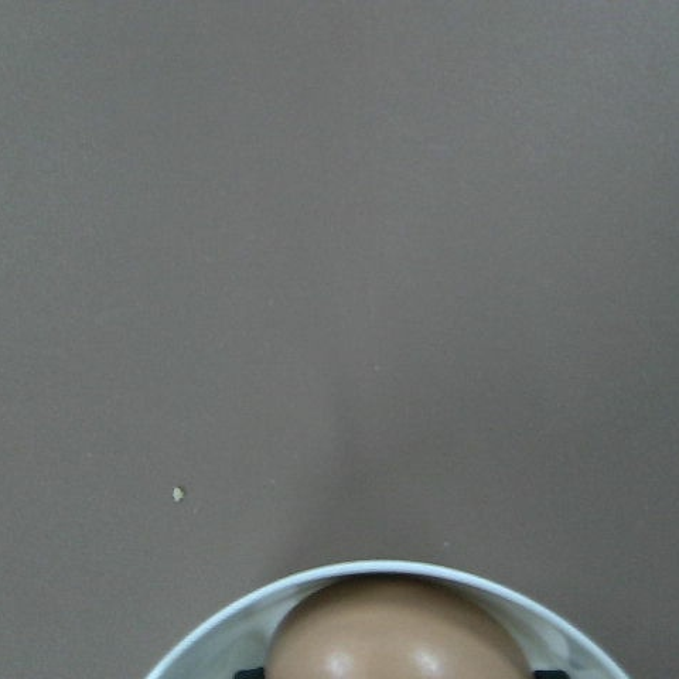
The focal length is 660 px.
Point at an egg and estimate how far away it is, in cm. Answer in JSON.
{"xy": [374, 625], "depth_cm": 14.4}
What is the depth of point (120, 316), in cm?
17.8
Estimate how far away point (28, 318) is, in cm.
17.8
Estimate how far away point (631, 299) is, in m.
0.178
